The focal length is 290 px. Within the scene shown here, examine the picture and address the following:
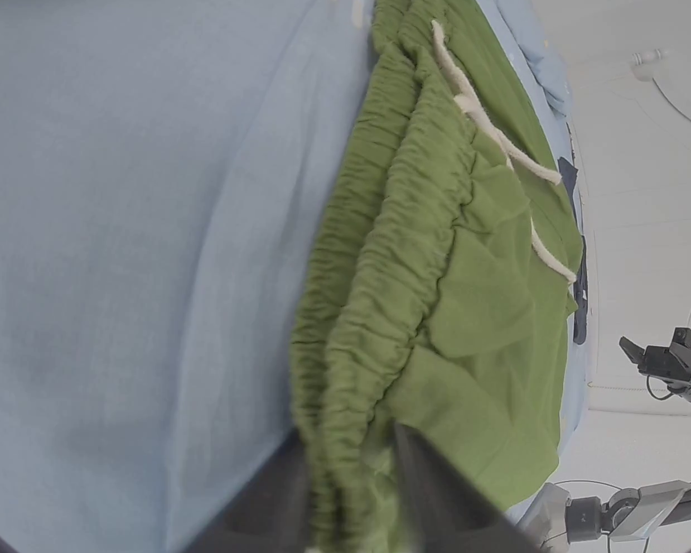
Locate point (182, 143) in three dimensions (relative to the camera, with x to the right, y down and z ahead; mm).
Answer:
(-42, -34, 65)

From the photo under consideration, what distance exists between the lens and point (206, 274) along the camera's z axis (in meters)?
0.069

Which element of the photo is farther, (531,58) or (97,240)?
(531,58)

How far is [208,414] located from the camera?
0.067 metres

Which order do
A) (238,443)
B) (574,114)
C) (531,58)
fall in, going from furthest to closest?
(574,114) > (531,58) > (238,443)

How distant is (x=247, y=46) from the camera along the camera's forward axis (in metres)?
0.077

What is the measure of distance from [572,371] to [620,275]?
497 millimetres

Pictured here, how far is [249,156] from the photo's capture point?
7.8 centimetres

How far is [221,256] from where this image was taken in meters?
0.072

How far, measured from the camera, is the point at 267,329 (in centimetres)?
8.1

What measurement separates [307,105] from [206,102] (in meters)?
0.036

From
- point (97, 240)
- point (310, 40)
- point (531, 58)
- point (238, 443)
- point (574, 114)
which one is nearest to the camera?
point (97, 240)

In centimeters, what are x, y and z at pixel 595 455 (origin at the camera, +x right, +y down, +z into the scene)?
(78.0, 56.4, 62.8)

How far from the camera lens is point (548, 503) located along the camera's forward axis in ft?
1.158

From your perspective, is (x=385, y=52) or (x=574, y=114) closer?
(x=385, y=52)

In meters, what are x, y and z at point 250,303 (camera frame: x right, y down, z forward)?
(-0.026, 0.007, 0.077)

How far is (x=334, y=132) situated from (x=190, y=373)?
0.303ft

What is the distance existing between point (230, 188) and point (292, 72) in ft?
0.168

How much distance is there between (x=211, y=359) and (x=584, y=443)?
43.93 inches

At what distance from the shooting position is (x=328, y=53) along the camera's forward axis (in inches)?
3.92

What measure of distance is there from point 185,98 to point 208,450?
0.094 metres

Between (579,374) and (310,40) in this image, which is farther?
(579,374)

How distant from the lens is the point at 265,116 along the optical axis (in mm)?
81
